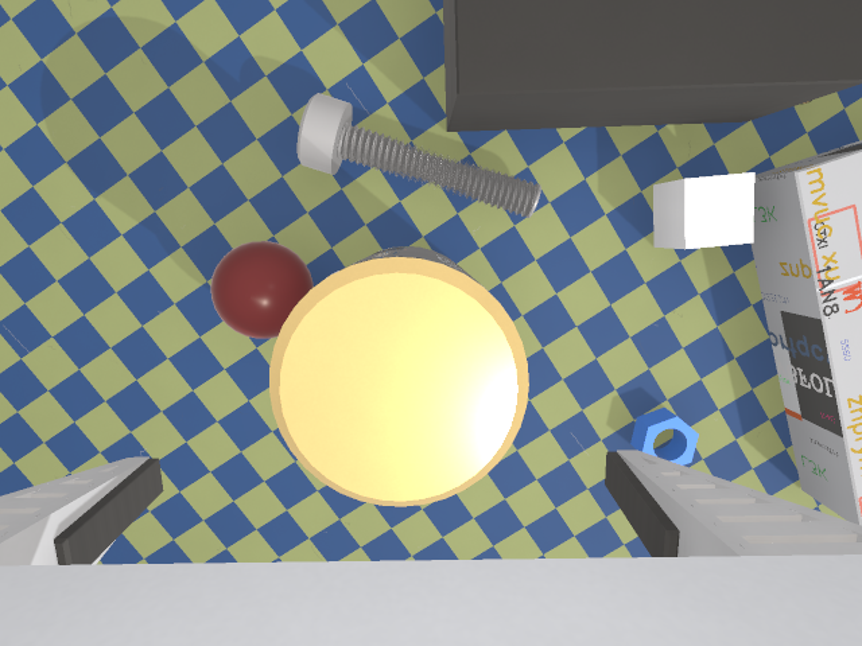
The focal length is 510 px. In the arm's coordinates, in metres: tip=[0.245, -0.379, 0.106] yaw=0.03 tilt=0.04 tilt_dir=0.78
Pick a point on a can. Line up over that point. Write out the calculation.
Can: at (399, 378)
Where the gripper would land: (394, 396)
Gap right in the picture ≈ 0.001 m
Gap up in the picture ≈ 0.005 m
Picture right, in the arm's axes = (cos(yaw), sin(yaw)) = (cos(0.03), sin(0.03)) = (1.000, 0.030)
Picture up, in the arm's axes = (-sin(yaw), cos(yaw)) = (-0.030, 1.000)
Move = gap right * picture right + gap up * picture up = 0.001 * (1.000, 0.030) + 0.005 * (-0.030, 1.000) = (0.001, 0.005) m
Goal = tip + move = (0.245, -0.379) + (0.001, 0.005) = (0.246, -0.374) m
Length of the move = sqrt(0.001^2 + 0.005^2) = 0.005 m
Lined up already (within 0.02 m)? 0.005 < 0.02, so yes
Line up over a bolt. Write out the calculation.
Bolt: at (344, 140)
Where the gripper would land: (394, 396)
Gap right in the picture ≈ -0.024 m
Gap up in the picture ≈ 0.083 m
Picture right, in the arm's axes = (cos(yaw), sin(yaw)) = (cos(0.03), sin(0.03)) = (1.000, 0.030)
Picture up, in the arm's axes = (-sin(yaw), cos(yaw)) = (-0.030, 1.000)
Move = gap right * picture right + gap up * picture up = -0.024 * (1.000, 0.030) + 0.083 * (-0.030, 1.000) = (-0.026, 0.082) m
Goal = tip + move = (0.245, -0.379) + (-0.026, 0.082) = (0.219, -0.297) m
Length of the move = sqrt((-0.026)^2 + 0.082^2) = 0.086 m
Lined up already (within 0.02 m)? 0.086 >= 0.02, so no
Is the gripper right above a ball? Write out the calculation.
Ball: at (259, 287)
Where the gripper would land: (394, 396)
Gap right in the picture ≈ -0.056 m
Gap up in the picture ≈ 0.024 m
Picture right, in the arm's axes = (cos(yaw), sin(yaw)) = (cos(0.03), sin(0.03)) = (1.000, 0.030)
Picture up, in the arm's axes = (-sin(yaw), cos(yaw)) = (-0.030, 1.000)
Move = gap right * picture right + gap up * picture up = -0.056 * (1.000, 0.030) + 0.024 * (-0.030, 1.000) = (-0.057, 0.022) m
Goal = tip + move = (0.245, -0.379) + (-0.057, 0.022) = (0.188, -0.357) m
Length of the move = sqrt((-0.057)^2 + 0.022^2) = 0.061 m
Lined up (within 0.02 m)? 0.061 >= 0.02, so no
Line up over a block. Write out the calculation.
Block: at (703, 211)
Where the gripper would land: (394, 396)
Gap right in the picture ≈ 0.128 m
Gap up in the picture ≈ 0.051 m
Picture right, in the arm's axes = (cos(yaw), sin(yaw)) = (cos(0.03), sin(0.03)) = (1.000, 0.030)
Picture up, in the arm's axes = (-sin(yaw), cos(yaw)) = (-0.030, 1.000)
Move = gap right * picture right + gap up * picture up = 0.128 * (1.000, 0.030) + 0.051 * (-0.030, 1.000) = (0.126, 0.055) m
Goal = tip + move = (0.245, -0.379) + (0.126, 0.055) = (0.371, -0.324) m
Length of the move = sqrt(0.126^2 + 0.055^2) = 0.137 m
Lined up already (within 0.02 m)? 0.137 >= 0.02, so no
